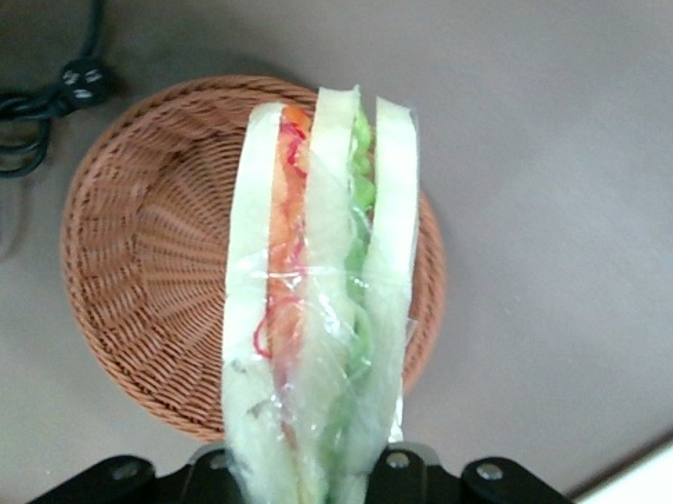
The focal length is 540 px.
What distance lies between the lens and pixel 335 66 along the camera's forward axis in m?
0.403

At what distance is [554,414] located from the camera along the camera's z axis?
0.452m

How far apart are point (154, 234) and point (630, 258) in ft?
1.259

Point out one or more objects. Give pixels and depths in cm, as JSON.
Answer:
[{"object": "sandwich", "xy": [314, 321], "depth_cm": 12.8}]

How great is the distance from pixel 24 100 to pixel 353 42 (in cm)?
26.6

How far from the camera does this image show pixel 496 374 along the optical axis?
17.73 inches

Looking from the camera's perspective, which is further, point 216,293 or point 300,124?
point 216,293

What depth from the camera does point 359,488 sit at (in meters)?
0.118

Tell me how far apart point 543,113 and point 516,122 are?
0.021m

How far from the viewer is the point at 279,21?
40.1cm

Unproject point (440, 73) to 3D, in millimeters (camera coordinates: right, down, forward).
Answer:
(77, -133, 392)

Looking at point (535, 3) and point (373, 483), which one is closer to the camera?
point (373, 483)

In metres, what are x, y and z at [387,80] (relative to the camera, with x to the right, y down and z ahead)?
(0.039, -0.129, 0.400)

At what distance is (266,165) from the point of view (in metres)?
0.147

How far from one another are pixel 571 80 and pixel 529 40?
0.042m

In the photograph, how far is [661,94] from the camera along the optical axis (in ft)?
1.219

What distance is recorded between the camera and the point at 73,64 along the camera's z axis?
0.410 m

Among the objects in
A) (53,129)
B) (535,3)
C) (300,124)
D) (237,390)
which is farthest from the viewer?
(53,129)
